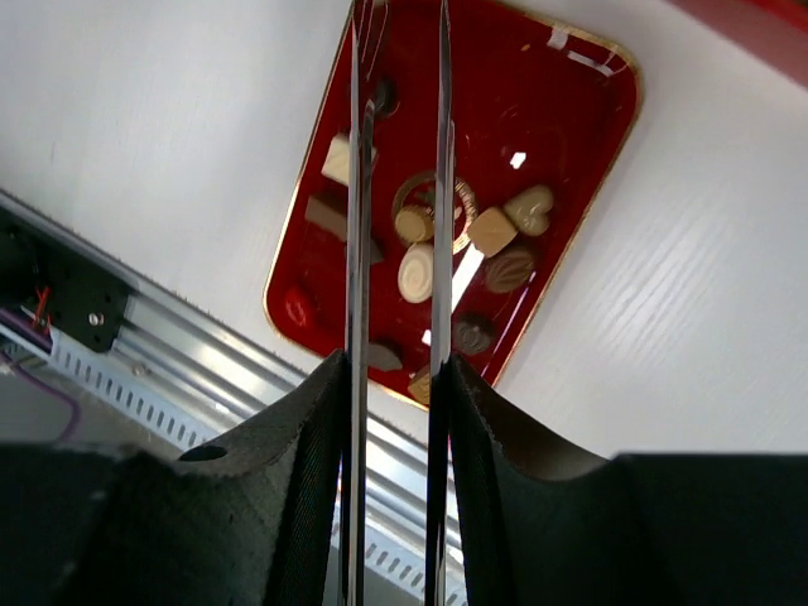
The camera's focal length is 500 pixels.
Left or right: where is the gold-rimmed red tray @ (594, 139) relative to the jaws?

right

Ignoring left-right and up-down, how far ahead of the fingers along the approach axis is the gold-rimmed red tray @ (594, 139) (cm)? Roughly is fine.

16cm

